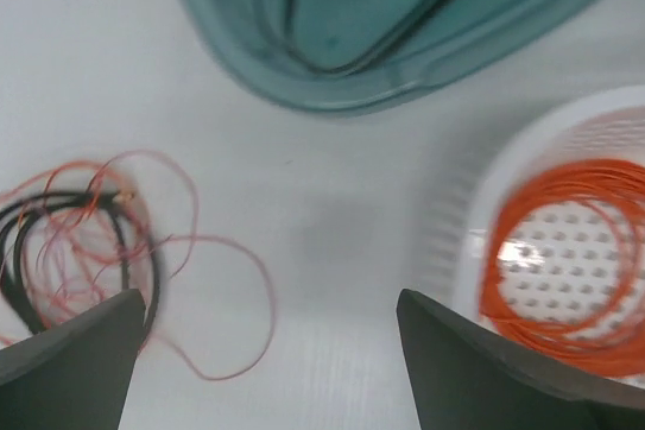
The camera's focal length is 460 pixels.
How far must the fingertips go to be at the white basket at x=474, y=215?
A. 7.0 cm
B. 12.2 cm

B

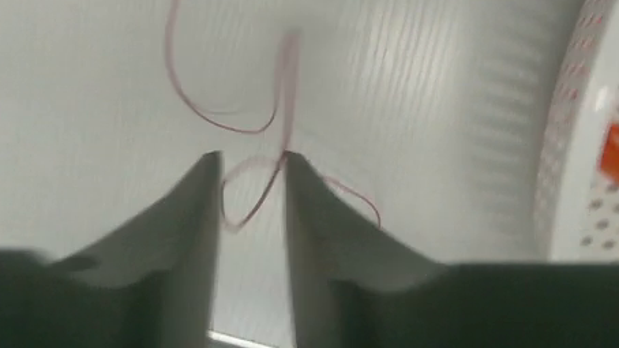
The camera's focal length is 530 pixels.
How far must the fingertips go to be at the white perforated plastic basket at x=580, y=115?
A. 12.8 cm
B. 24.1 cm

A

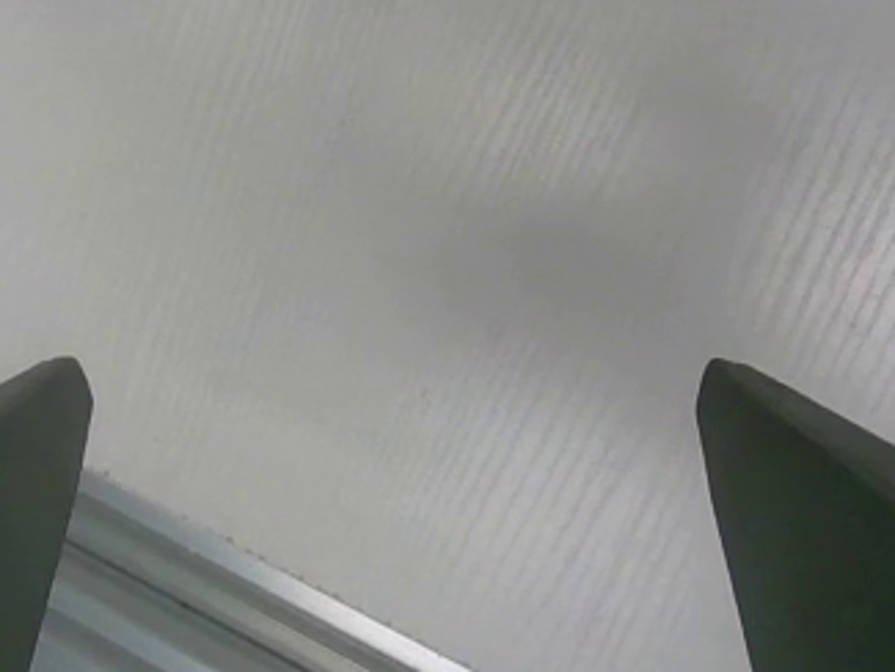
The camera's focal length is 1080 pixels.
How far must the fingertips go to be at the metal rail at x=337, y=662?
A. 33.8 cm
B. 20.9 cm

B

